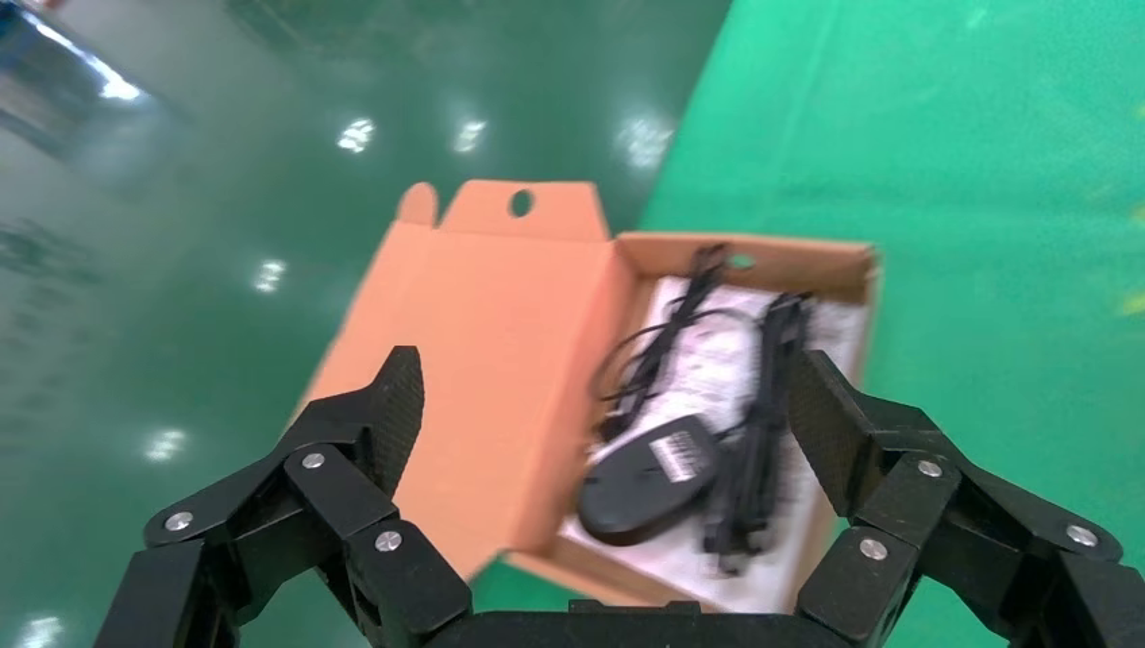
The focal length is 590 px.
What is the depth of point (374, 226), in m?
0.62
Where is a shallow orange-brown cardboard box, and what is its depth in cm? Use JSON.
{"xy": [515, 293], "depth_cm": 44.9}
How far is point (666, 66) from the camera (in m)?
0.56
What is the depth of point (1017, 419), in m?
0.32
